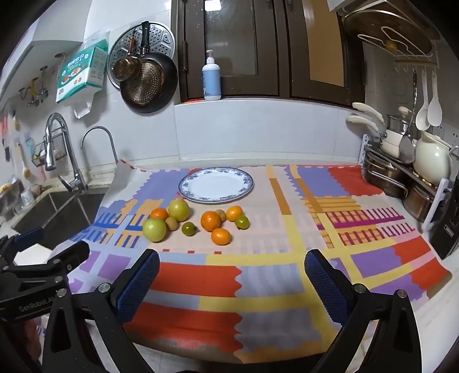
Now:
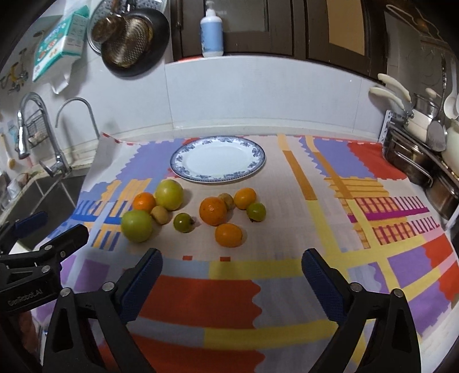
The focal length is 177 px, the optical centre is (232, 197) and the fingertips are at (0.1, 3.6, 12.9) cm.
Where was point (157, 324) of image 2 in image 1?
[164, 294]
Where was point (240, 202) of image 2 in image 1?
[230, 215]
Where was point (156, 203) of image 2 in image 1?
[169, 215]
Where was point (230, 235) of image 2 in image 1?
[222, 236]
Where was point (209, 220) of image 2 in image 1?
[207, 227]
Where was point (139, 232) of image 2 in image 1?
[156, 234]
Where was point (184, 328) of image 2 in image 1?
[184, 296]
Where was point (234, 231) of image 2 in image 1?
[224, 234]
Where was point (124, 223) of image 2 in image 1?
[145, 227]
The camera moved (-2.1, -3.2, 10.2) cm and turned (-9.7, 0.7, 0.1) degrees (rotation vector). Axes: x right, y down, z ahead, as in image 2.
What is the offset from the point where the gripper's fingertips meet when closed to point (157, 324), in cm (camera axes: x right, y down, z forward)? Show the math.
Match in image 1: (164, 294)
Lens distortion: too large to triangulate
Depth ≈ 14.7 cm
Right of the camera ≈ -8.3 cm
Down from the camera ≈ 14.2 cm
Offset = (right, down, depth) − fingertips = (-8.3, 14.2, 14.7) − (0.1, 3.6, 12.9) = (-8.4, 10.6, 1.8) cm
Between the fingers? no
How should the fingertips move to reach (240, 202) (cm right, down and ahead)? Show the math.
Match in image 1: (230, 215)
Lens distortion: small
Without the rotation = (230, 215) rotated by (9.7, -0.7, -0.1) degrees = (228, 185)
Parallax in y = 185 − 202 = -17 px
Pixels from centre = 185 − 197 = -12 px
Depth = (focal length × move down − pixels from centre × move ahead) ÷ parallax = (177 × (-3.2) − (-12) × 10.2) ÷ (-17) = (-566.4 − (-122.4)) ÷ (-17) = -444 ÷ (-17) = 26.1 cm
Right of the camera = (x − centre x) × depth ÷ focal length = (240 − 232) × 26.1 ÷ 177 = 1.2 cm
Down from the camera = (y − centre y) × depth ÷ focal length = (202 − 197) × 26.1 ÷ 177 = 0.7 cm
Offset = (right, down, depth) − fingertips = (1.2, 0.7, 26.1) − (0.1, 3.6, 12.9) = (1.1, -2.9, 13.2) cm
Between the fingers? no
